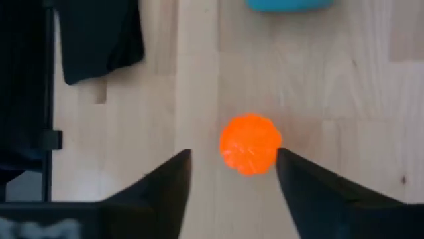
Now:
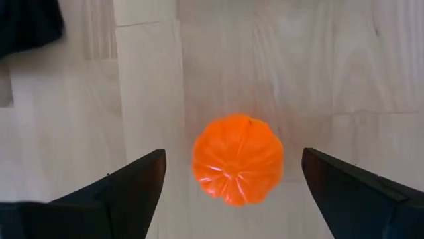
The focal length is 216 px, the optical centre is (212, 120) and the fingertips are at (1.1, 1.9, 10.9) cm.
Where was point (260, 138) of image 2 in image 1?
[265, 128]
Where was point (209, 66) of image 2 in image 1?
[237, 83]
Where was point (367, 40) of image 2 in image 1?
[347, 69]
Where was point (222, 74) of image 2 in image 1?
[245, 88]
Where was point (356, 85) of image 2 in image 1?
[340, 100]
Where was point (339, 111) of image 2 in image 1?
[327, 117]
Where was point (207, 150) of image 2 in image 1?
[230, 134]
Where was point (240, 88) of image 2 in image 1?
[257, 99]
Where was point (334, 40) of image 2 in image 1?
[324, 68]
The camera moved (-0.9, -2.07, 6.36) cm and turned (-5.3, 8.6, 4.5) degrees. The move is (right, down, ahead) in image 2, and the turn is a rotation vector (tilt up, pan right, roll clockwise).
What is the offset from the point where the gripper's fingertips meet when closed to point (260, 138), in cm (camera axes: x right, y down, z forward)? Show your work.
Match in image 1: (265, 128)
Lens distortion: small
With the camera's turn undone = (265, 128) rotated by (5.3, -8.6, -4.5) degrees = (231, 105)
Disparity in y = 105 − 138 = -33 px
Pixels from centre = 105 − 120 = -15 px
Depth = (focal length × move down − pixels from centre × move ahead) / disparity = (216 × (-2.07) − (-15) × 6.36) / (-33) = (-447.12 − (-95.4)) / (-33) = -351.72 / (-33) = 10.7 cm
Right of the camera = (x − centre x) × depth / focal length = (260 − 212) × 10.7 / 216 = 2.4 cm
Down from the camera = (y − centre y) × depth / focal length = (138 − 120) × 10.7 / 216 = 0.9 cm
Offset = (right, down, depth) − fingertips = (2.4, 0.9, 10.7) − (1.1, 1.9, 10.9) = (1.3, -1.0, -0.2) cm
Between the fingers? yes
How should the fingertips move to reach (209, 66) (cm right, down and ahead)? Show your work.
Match in image 1: (237, 83)
Lens distortion: small
With the camera's turn undone = (237, 83) rotated by (5.3, -8.6, -4.5) degrees = (201, 62)
Disparity in x = 201 − 209 = -8 px, too small to triangulate
Depth ≈ 14.1 cm
Right of the camera = (x − centre x) × depth / focal length = (209 − 212) × 14.1 / 216 = -0.2 cm
Down from the camera = (y − centre y) × depth / focal length = (66 − 120) × 14.1 / 216 = -3.5 cm
Offset = (right, down, depth) − fingertips = (-0.2, -3.5, 14.1) − (1.1, 1.9, 10.9) = (-1.3, -5.4, 3.2) cm
Between the fingers? no
